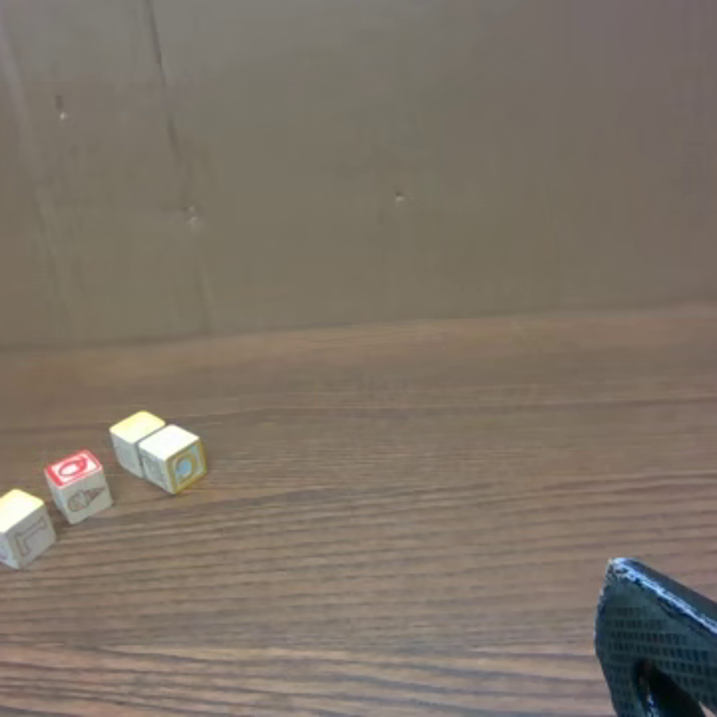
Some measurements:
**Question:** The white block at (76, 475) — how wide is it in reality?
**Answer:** around 3.3cm

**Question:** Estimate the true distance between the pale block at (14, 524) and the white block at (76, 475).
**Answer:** around 4.9cm

